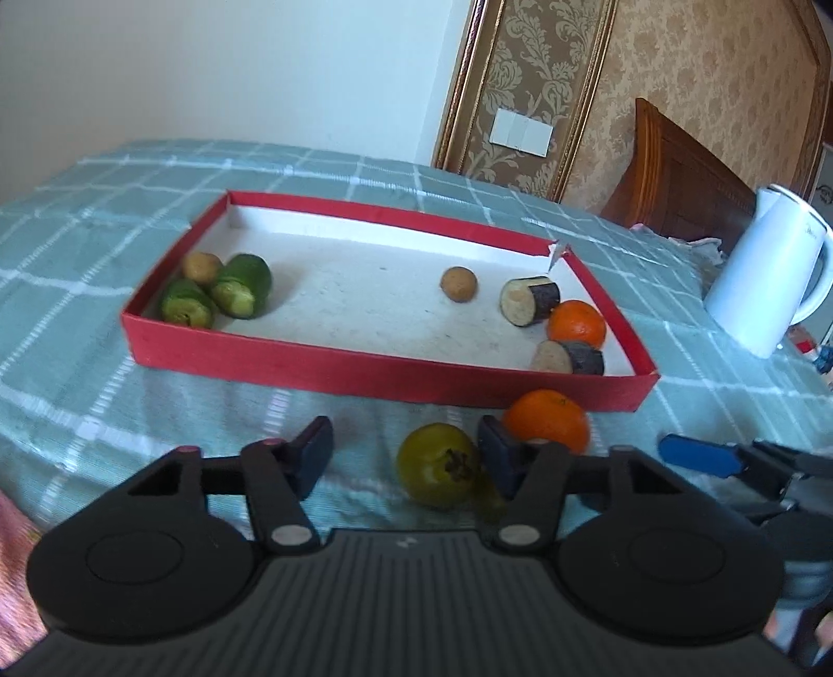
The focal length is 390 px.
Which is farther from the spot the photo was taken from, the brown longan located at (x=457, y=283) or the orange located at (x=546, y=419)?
the brown longan
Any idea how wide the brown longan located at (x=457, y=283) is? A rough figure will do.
roughly 28 millimetres
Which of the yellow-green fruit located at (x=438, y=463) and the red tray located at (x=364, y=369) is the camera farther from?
the red tray
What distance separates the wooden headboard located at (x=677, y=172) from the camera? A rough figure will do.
roughly 974 millimetres
